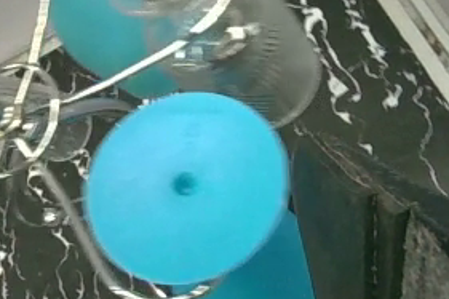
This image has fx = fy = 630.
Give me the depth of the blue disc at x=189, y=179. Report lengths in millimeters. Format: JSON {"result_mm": 235}
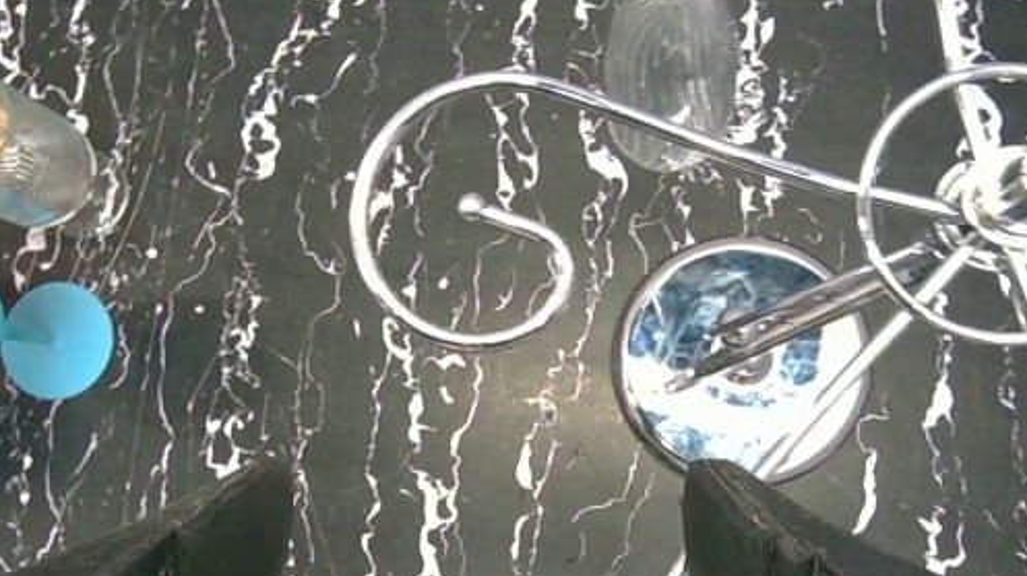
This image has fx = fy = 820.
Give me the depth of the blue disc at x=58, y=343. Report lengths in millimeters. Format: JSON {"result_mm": 511}
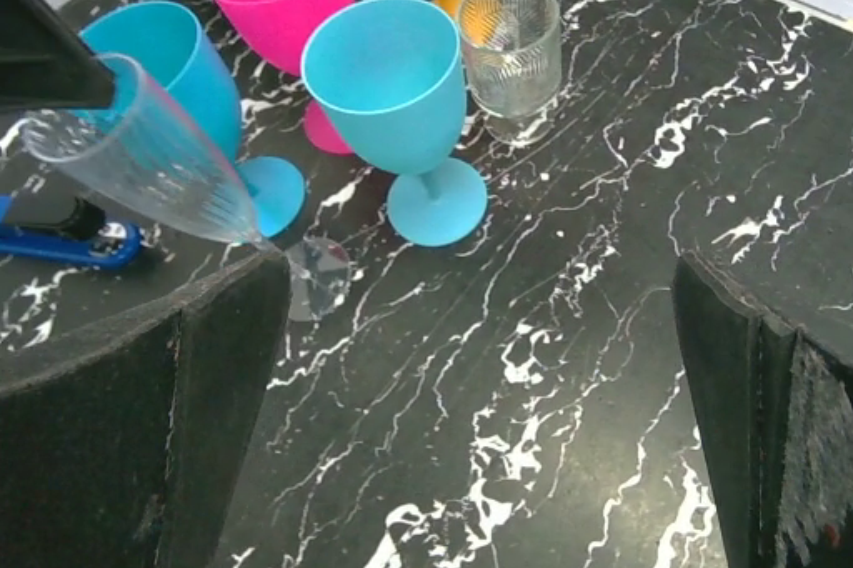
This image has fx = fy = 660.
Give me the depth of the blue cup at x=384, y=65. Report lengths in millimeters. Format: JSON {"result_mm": 400}
